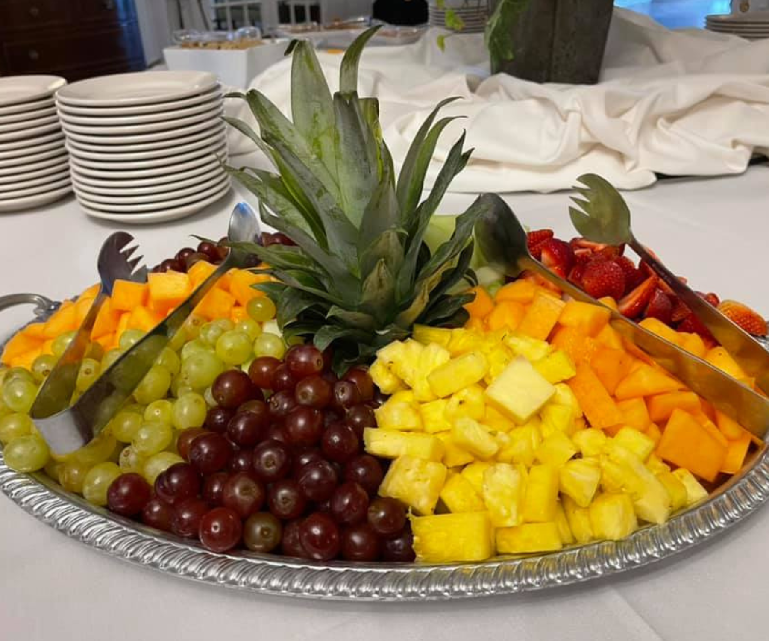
<question>real length of the pineapple chunk at (453,537)?</question>
<answer>4 cm</answer>
<question>what is distance between the stainless steel serving utensil at (139,355) and the orange cheese-colored fruit cube at (691,446)
A: 65 cm B: 133 cm C: 32 cm D: 16 cm</question>
<answer>C</answer>
<question>Please tell me the depth of the orange cheese-colored fruit cube at (691,446) as seen from the camera.
A: 85 cm B: 60 cm</question>
<answer>B</answer>
<question>What's the camera's distance to the bunch of dark red grape at (278,467)?
A: 59 cm B: 40 cm C: 27 cm</question>
<answer>A</answer>
<question>More than 20 cm wide: is that true of the bunch of dark red grape at (278,467)?
A: No B: Yes</question>
<answer>A</answer>
<question>Quick one: is the pineapple crown under 30 cm wide?
A: No B: Yes</question>
<answer>B</answer>
